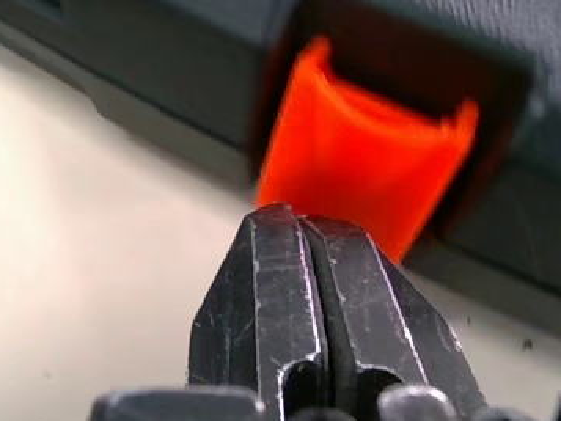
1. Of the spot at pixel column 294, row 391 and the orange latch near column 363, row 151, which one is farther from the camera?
orange latch near column 363, row 151
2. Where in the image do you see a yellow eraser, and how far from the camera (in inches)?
Not in the image
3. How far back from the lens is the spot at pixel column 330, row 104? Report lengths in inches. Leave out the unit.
3.5
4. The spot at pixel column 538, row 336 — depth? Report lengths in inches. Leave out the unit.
5.3
